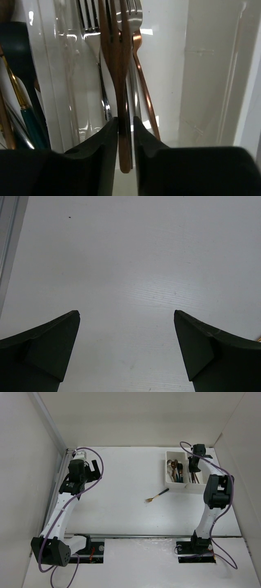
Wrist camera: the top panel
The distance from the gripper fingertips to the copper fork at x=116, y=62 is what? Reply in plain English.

Estimated at 53 mm.

